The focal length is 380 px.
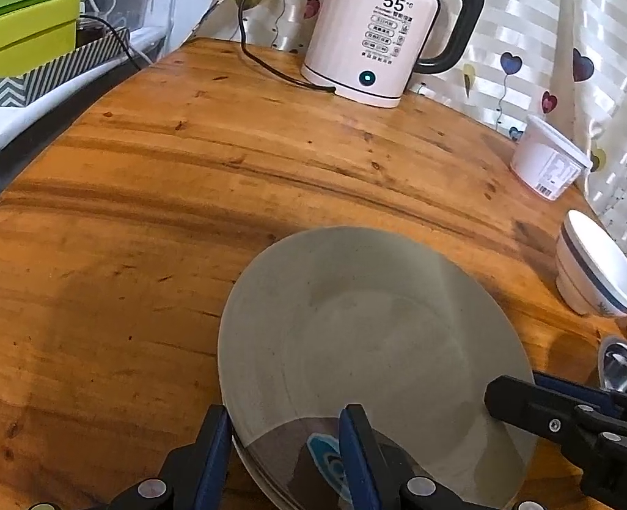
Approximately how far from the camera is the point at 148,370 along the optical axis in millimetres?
147

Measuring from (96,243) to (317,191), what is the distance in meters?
0.159

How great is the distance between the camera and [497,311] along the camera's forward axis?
0.181 m

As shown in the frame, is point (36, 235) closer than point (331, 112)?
Yes

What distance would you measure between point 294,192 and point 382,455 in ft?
0.689

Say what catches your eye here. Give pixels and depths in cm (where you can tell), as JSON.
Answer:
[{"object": "heart-print curtain", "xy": [619, 63]}, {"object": "round wooden tabletop", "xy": [161, 203], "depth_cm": 22.3}]

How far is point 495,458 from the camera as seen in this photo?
13.5 centimetres

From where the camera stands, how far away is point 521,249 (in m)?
0.329

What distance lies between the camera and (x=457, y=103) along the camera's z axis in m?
0.626

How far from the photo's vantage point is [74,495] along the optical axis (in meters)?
0.099

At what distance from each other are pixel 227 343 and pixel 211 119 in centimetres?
25.7

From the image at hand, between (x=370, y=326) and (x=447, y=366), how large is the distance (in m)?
0.043

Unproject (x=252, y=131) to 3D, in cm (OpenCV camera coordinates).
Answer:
(-5.2, -11.2, 31.9)

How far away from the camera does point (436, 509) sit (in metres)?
0.062

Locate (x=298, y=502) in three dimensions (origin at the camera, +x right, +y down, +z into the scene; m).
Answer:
(-0.003, 0.075, 0.097)

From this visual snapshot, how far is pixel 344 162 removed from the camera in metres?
0.325

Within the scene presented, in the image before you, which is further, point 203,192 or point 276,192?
point 276,192

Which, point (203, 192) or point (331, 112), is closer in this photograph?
point (203, 192)
